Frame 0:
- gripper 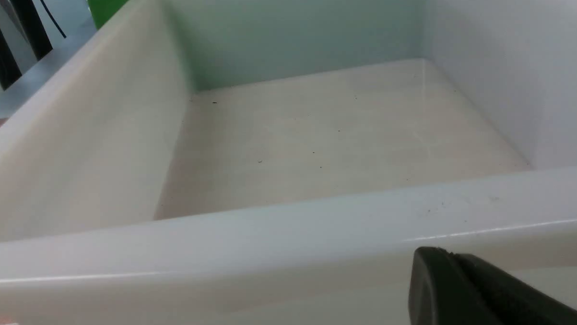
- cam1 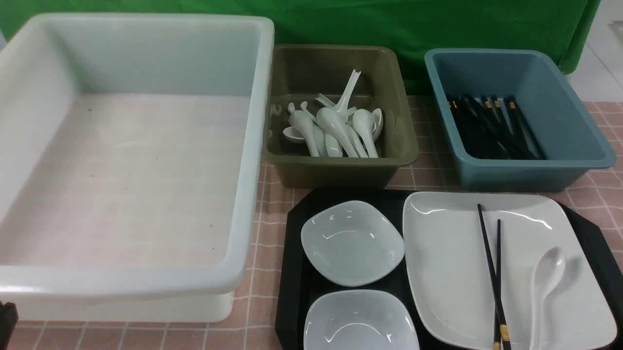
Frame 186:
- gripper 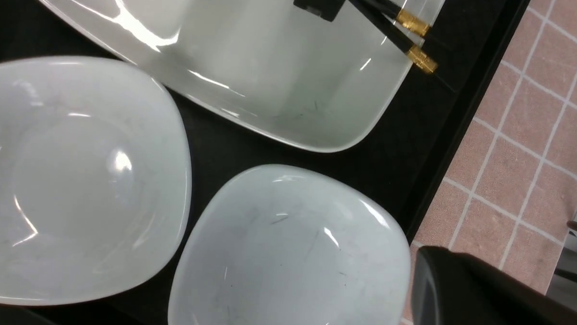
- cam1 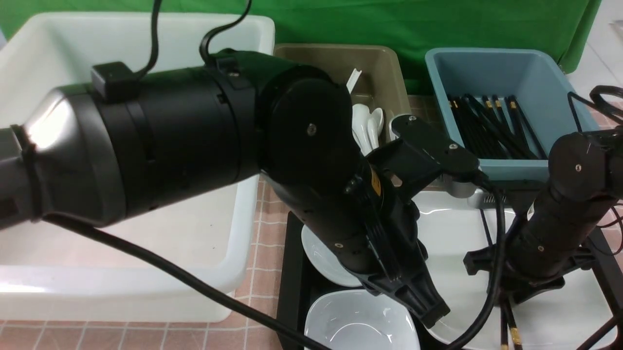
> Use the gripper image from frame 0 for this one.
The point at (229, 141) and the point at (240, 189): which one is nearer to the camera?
The nearer to the camera, of the point at (229, 141) and the point at (240, 189), is the point at (240, 189).
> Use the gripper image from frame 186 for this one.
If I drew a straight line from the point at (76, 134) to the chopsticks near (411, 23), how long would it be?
Going straight from the point at (76, 134) to the chopsticks near (411, 23) covers 20.7 cm.
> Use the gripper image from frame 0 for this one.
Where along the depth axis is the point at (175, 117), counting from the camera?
The point at (175, 117) has a depth from the camera of 50.2 cm.
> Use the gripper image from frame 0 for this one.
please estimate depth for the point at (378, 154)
In camera coordinates, the point at (378, 154) has a depth of 42.3 cm.
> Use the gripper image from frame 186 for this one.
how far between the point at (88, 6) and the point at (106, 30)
The distance separating the point at (88, 6) and the point at (106, 30) is roughly 1.8 cm.
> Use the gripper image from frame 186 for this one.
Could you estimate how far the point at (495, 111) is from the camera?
Relative to the camera, the point at (495, 111) sits at a depth of 30.5 cm.
